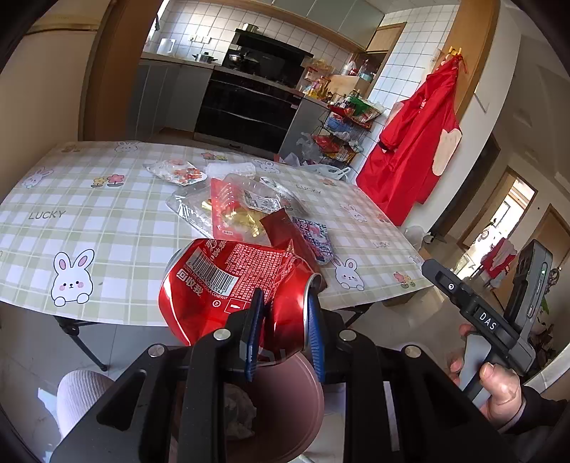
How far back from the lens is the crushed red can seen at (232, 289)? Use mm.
134 mm
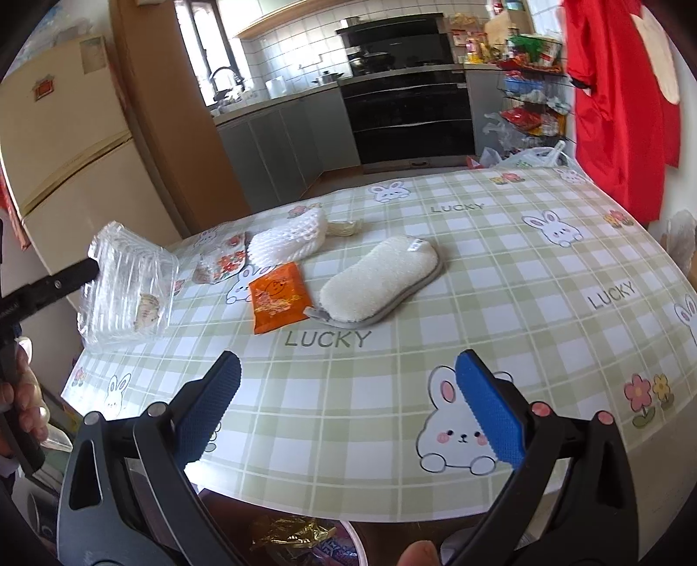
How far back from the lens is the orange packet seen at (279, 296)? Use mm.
335 mm
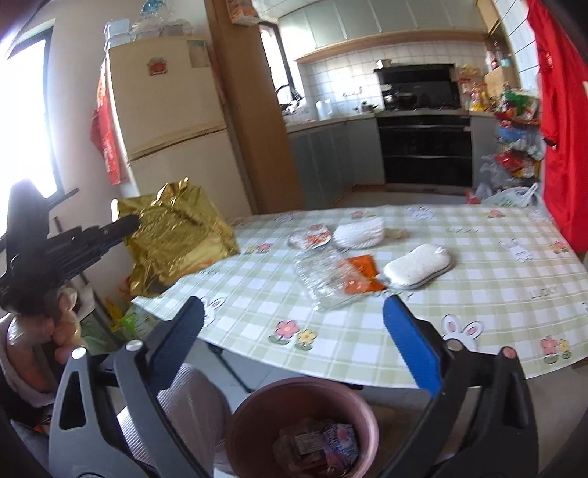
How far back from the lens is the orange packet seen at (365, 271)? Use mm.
435 mm
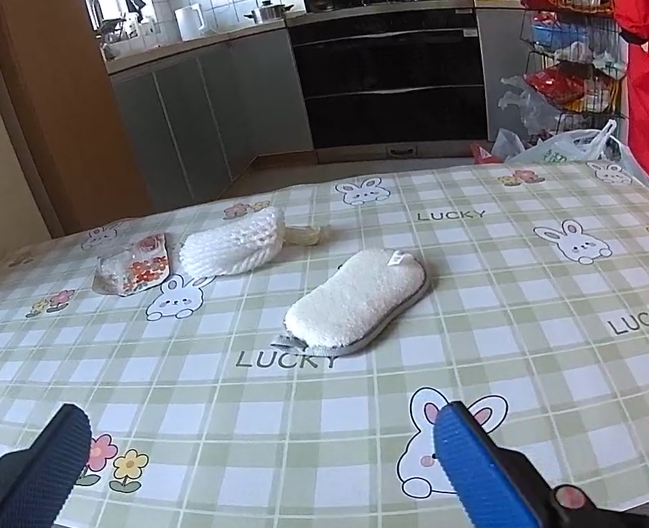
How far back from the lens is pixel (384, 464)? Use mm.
266 mm
